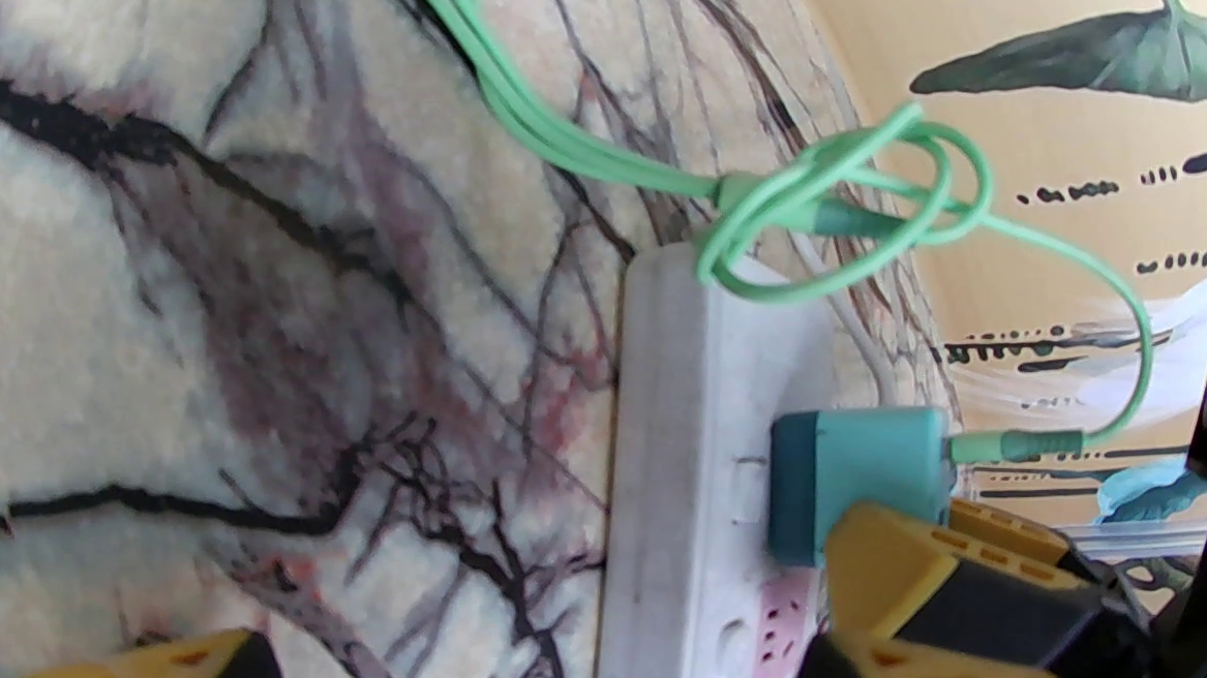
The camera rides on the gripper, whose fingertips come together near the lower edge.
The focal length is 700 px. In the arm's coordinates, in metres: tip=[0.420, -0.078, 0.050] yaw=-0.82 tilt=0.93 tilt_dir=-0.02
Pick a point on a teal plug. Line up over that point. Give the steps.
Teal plug: pixel (855, 478)
Going straight down, the gripper lands at: (361, 602)
Error right in the image ≈ 0.098 m
Error up in the image ≈ 0.020 m
Image right, in the arm's axes = (cos(yaw), sin(yaw)) = (cos(-0.82), sin(-0.82)) = (0.682, -0.731)
Image up, in the arm's axes = (-sin(yaw), cos(yaw)) = (0.731, 0.682)
Move = error right × image right + error up × image up = 0.098 × (0.682, -0.731) + 0.020 × (0.731, 0.682) = (0.081, -0.058) m
New position = tip + move = (0.420, -0.078) + (0.081, -0.058) = (0.501, -0.136) m
Length of the move = √(0.081² + (-0.058)²) = 0.100 m
Lined up to begin with (within 0.02 m)? 0.100 ≥ 0.02, so no
